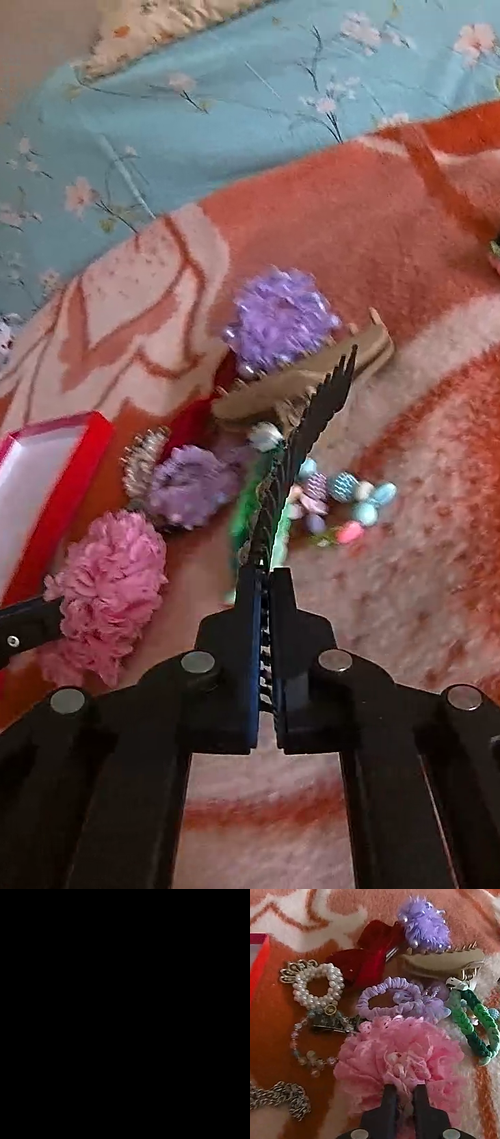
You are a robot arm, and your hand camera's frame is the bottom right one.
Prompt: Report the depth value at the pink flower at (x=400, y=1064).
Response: 126 millimeters

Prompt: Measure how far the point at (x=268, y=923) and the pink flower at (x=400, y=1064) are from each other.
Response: 276 millimeters

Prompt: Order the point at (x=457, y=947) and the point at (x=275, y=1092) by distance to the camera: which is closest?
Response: the point at (x=275, y=1092)

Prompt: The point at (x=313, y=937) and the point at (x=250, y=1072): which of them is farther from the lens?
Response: the point at (x=313, y=937)

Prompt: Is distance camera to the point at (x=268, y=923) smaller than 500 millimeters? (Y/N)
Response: Y

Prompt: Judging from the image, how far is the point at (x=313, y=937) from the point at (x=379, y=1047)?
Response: 216 millimeters

